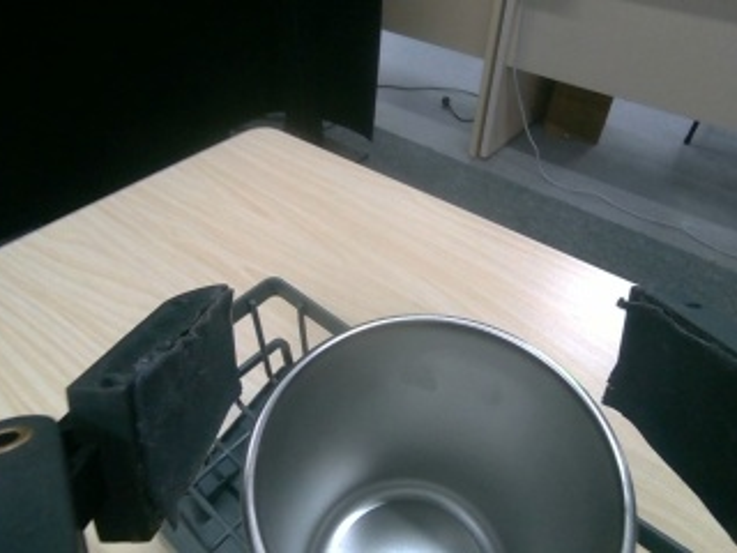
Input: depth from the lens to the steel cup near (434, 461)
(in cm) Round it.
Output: 16 cm.
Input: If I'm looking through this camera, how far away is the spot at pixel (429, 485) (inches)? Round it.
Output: 7 in.
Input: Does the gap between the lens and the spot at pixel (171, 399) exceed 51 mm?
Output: Yes.
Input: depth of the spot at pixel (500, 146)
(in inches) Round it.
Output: 69 in.
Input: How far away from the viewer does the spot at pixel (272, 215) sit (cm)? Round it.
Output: 43 cm.
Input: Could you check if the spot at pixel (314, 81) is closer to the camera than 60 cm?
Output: No.
